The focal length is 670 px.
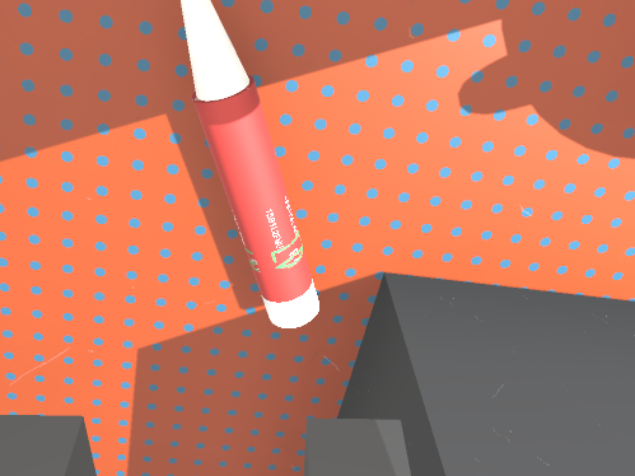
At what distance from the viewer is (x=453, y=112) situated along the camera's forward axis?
0.182 m

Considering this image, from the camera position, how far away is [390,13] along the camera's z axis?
16.5cm

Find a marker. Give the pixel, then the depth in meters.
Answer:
[244, 155], 0.165 meters

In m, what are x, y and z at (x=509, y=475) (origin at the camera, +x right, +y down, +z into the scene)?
(0.043, 0.053, 0.152)

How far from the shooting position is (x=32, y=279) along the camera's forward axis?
0.650 ft

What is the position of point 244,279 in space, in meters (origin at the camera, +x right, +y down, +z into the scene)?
(-0.023, 0.013, 0.206)

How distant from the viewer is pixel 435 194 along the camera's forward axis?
0.641 feet

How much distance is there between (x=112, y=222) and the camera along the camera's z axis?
190 millimetres

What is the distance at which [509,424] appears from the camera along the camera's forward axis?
0.541 ft

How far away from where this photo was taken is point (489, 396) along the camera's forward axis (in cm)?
17.2

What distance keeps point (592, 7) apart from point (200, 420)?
180mm

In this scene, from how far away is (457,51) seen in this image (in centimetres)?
17.2
